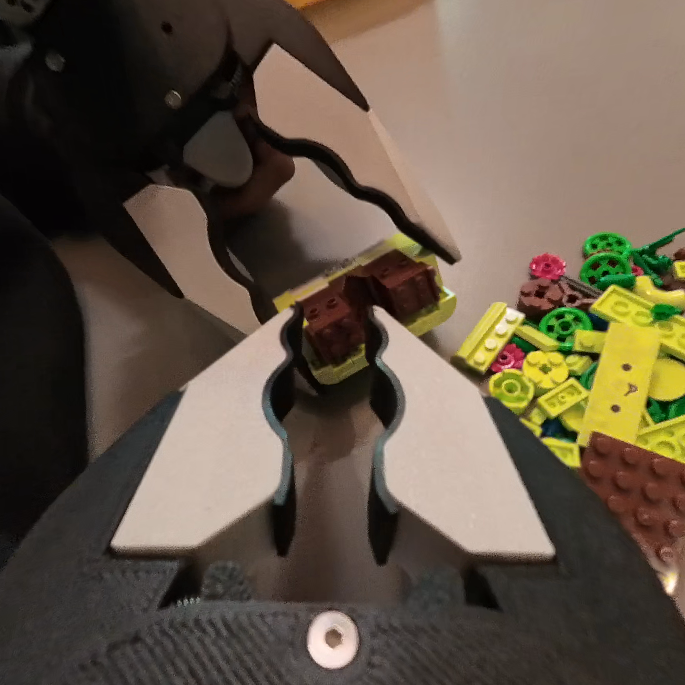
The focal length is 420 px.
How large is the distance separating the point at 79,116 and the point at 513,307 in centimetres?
18.7

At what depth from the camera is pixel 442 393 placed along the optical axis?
0.309ft

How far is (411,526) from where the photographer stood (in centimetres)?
6.9

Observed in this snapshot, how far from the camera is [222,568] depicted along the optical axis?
2.34 inches

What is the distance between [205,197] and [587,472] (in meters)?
0.167

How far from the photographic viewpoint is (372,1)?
0.370 meters

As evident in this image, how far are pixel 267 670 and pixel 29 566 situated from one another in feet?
0.128

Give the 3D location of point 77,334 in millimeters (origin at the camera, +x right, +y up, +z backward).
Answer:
(-145, 3, -229)

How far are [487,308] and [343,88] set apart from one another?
0.356ft

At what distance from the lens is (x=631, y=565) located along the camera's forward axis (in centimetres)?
6.2

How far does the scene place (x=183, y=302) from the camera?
0.235 meters

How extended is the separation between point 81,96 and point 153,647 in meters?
0.172

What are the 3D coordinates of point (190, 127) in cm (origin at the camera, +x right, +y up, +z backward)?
(-5.9, 8.2, -16.3)

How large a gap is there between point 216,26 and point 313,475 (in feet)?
0.548

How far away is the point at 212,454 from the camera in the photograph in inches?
3.07

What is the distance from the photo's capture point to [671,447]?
0.463 feet

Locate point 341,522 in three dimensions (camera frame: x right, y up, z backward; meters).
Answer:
(-0.001, -0.069, -0.160)

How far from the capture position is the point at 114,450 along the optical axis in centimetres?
7.8
